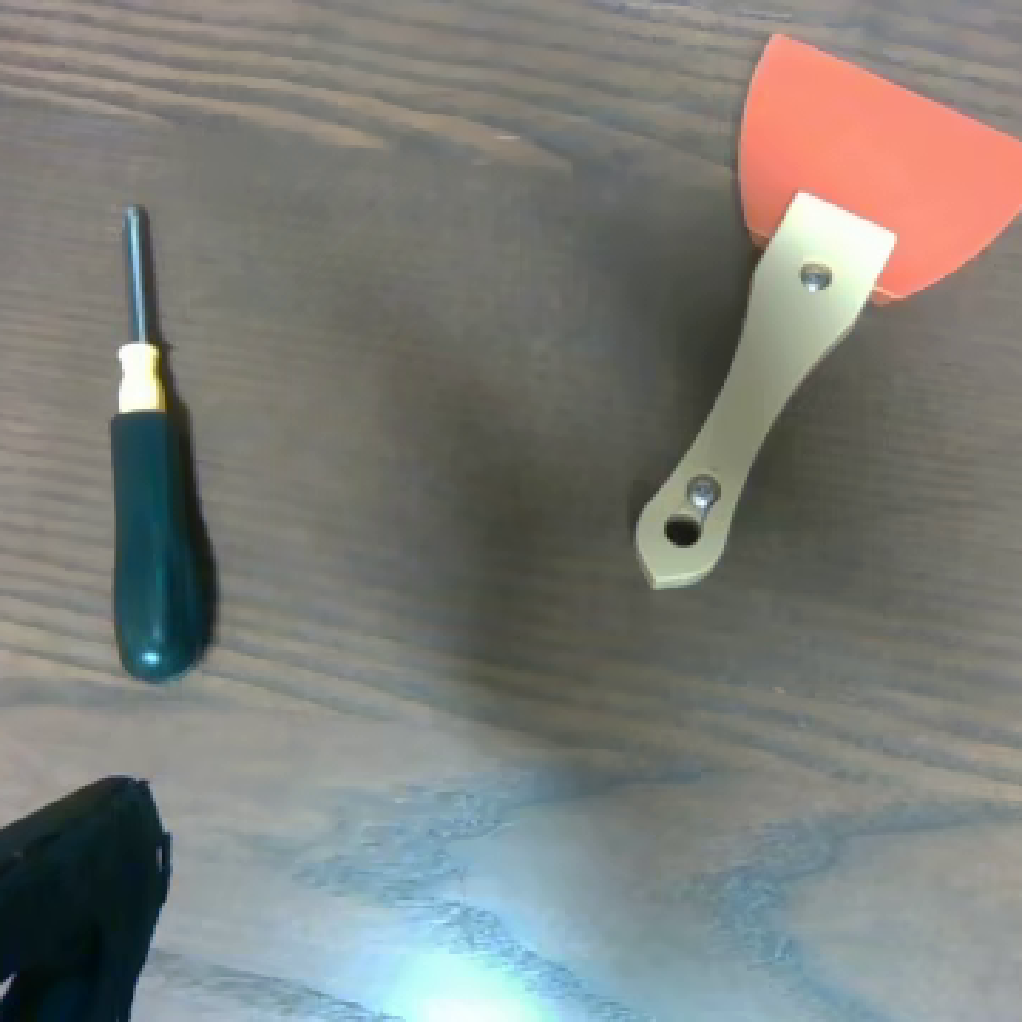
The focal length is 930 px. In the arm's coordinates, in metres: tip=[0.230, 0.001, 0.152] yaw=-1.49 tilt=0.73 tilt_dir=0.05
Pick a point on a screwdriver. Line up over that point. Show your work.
Screwdriver: at (160, 569)
Going straight down, the gripper lands at: (595, 794)
Error right in the picture ≈ -0.119 m
Error up in the picture ≈ 0.059 m
Picture right, in the arm's axes = (cos(yaw), sin(yaw)) = (cos(-1.49), sin(-1.49)) = (0.081, -0.997)
Picture up, in the arm's axes = (-sin(yaw), cos(yaw)) = (0.997, 0.081)
Move = error right × picture right + error up × picture up = -0.119 × (0.081, -0.997) + 0.059 × (0.997, 0.081) = (0.049, 0.123) m
Goal = tip + move = (0.230, 0.001) + (0.049, 0.123) = (0.279, 0.124) m
Length of the move = √(0.049² + 0.123²) = 0.132 m
Lined up already (within 0.02 m)? 0.132 ≥ 0.02, so no
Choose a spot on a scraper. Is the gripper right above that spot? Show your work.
Scraper: at (884, 185)
Going straight down, the gripper lands at: (595, 794)
Error right in the picture ≈ 0.089 m
Error up in the picture ≈ 0.184 m
Picture right, in the arm's axes = (cos(yaw), sin(yaw)) = (cos(-1.49), sin(-1.49)) = (0.081, -0.997)
Picture up, in the arm's axes = (-sin(yaw), cos(yaw)) = (0.997, 0.081)
Move = error right × picture right + error up × picture up = 0.089 × (0.081, -0.997) + 0.184 × (0.997, 0.081) = (0.191, -0.074) m
Goal = tip + move = (0.230, 0.001) + (0.191, -0.074) = (0.421, -0.073) m
Length of the move = √(0.191² + (-0.074)²) = 0.205 m
Lined up (within 0.02 m)? 0.205 ≥ 0.02, so no
